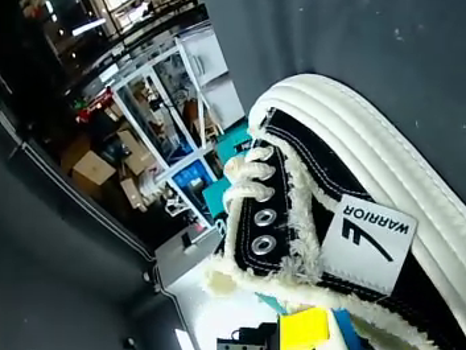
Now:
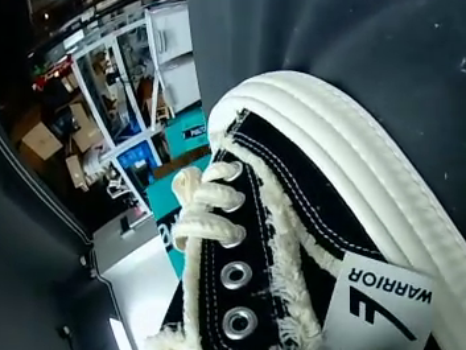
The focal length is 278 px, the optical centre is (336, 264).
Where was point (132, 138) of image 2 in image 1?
[185, 158]
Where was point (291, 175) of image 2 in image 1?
[307, 149]
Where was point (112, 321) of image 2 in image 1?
[178, 332]
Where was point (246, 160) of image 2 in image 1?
[275, 143]
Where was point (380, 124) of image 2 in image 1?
[371, 104]
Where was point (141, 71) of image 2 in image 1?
[184, 95]
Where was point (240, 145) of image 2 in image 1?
[271, 134]
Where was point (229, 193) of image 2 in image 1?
[263, 167]
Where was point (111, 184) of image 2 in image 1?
[169, 203]
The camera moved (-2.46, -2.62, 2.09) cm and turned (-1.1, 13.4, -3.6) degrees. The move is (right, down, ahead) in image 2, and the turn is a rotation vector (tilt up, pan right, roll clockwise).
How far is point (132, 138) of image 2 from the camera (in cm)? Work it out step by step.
In image 1: (185, 158)
Lens distortion: too large to triangulate
Estimated depth: about 204.0 cm
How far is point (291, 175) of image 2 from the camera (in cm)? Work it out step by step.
In image 1: (307, 149)
Lens distortion: too large to triangulate
Estimated depth: about 10.8 cm
